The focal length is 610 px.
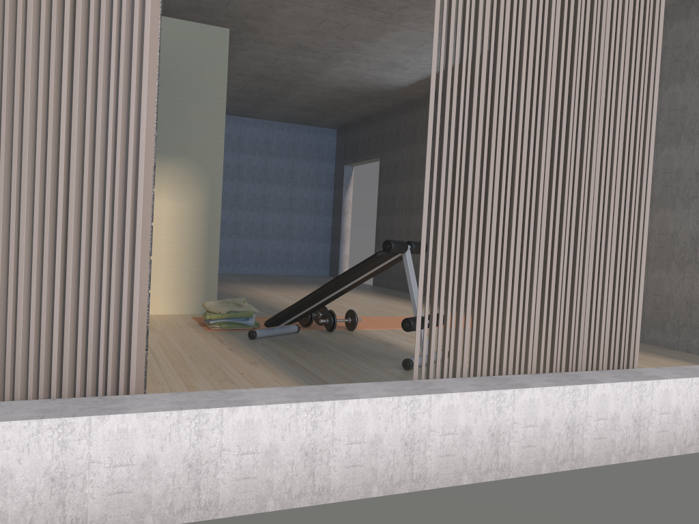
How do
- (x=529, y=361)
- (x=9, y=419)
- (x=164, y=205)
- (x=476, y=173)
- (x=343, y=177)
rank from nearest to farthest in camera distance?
(x=9, y=419)
(x=476, y=173)
(x=529, y=361)
(x=164, y=205)
(x=343, y=177)

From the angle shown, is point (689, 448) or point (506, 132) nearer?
point (506, 132)

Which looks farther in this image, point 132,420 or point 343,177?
point 343,177

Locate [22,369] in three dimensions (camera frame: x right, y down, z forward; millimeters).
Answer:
(-890, 292, 1646)

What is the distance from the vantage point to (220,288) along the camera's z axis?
7870mm

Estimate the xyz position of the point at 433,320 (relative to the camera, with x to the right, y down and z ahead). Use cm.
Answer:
(30, 21, 216)

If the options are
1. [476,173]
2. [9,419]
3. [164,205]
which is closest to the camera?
[9,419]

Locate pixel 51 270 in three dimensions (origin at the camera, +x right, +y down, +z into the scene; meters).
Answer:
(-0.82, 0.02, 1.67)

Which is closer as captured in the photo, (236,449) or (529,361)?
(236,449)

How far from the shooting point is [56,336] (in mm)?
1670

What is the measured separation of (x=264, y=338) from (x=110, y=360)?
2568 mm

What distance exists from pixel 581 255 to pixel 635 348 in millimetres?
516

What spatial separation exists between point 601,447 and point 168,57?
4479 millimetres

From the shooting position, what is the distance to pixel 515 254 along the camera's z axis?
232 cm

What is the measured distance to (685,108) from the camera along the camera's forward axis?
188 inches

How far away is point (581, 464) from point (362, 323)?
322 cm

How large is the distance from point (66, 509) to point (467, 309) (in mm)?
1414

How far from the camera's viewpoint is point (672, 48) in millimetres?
4905

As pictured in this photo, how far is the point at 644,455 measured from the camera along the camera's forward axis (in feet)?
7.68

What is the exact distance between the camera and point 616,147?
8.09 feet

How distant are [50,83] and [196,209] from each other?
3.68m

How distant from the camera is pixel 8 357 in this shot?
1.63m

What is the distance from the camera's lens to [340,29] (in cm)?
590
